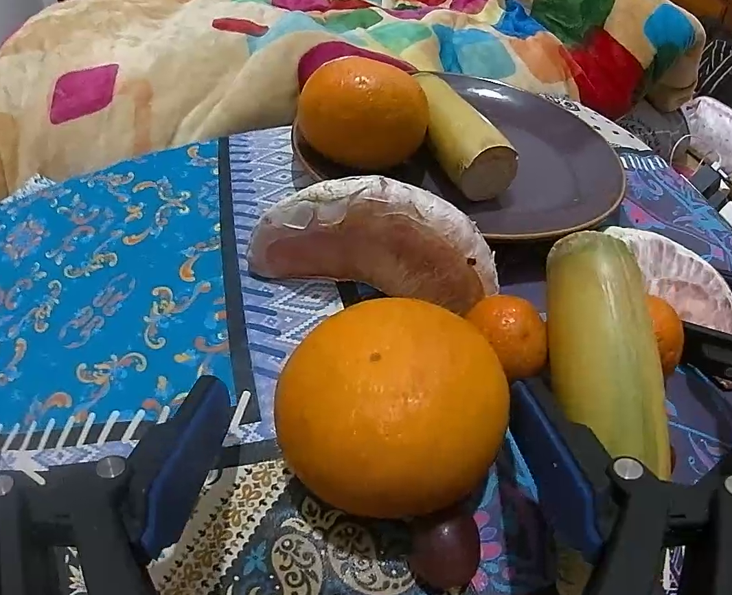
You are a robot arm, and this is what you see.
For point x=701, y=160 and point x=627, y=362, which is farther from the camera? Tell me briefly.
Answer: Point x=701, y=160 is more distant.
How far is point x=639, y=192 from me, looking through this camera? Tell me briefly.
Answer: Around 8.9 in.
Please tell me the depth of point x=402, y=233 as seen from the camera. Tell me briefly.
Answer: Somewhere near 5.7 in.
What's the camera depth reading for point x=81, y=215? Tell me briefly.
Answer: It's about 7.8 in away.
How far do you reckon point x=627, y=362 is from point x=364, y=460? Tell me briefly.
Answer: I get 2.9 in.
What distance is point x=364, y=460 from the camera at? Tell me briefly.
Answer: That's 3.4 in.
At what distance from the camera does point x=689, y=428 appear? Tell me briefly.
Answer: It's roughly 5.0 in from the lens.
